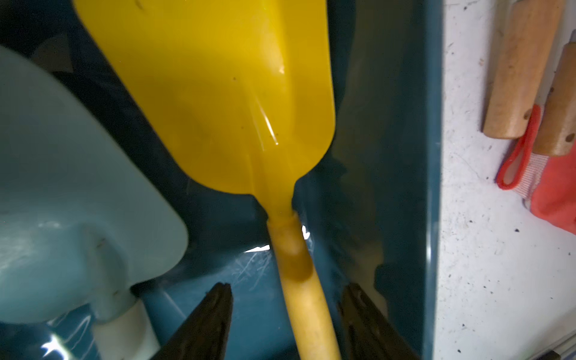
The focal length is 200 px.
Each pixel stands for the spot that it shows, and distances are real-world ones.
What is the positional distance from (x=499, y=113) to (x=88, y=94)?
23.8 centimetres

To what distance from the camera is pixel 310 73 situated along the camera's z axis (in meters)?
0.078

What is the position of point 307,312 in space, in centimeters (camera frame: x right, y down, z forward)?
(1.0, 6.4, 10.3)

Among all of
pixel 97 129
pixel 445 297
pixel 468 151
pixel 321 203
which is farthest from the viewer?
pixel 445 297

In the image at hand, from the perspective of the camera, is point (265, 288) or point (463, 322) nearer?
point (265, 288)

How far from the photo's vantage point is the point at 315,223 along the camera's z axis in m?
0.120

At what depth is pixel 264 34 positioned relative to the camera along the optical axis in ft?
0.238

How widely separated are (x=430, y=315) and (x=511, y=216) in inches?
8.45

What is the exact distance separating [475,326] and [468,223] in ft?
0.452

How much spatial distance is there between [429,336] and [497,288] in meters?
0.240

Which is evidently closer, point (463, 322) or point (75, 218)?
point (75, 218)

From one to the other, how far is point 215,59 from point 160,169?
2.02 inches

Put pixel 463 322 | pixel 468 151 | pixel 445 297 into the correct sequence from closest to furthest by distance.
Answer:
1. pixel 468 151
2. pixel 445 297
3. pixel 463 322

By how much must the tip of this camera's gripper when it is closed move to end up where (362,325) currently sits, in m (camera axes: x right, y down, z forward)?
(0.027, -0.001, -0.023)

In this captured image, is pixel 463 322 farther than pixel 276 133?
Yes

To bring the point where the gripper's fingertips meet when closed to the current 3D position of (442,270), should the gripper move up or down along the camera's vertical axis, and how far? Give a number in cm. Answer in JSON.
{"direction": "down", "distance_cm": 2.8}

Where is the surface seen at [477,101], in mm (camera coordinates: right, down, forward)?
(144, -55, 152)

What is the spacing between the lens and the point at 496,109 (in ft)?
0.474

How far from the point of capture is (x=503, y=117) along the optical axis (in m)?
0.142

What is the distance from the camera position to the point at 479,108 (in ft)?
0.504

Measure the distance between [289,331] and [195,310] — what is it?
87 mm

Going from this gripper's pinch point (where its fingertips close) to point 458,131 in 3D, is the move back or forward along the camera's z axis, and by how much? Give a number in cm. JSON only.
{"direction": "forward", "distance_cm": 5.7}

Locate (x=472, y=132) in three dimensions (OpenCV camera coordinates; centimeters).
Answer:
(14.6, -3.5, 15.7)

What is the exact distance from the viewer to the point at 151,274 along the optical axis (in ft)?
0.298

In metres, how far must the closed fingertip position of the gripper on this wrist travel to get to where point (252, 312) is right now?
0.044

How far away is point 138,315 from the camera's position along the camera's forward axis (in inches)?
3.58

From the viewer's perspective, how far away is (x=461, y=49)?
13.6 centimetres
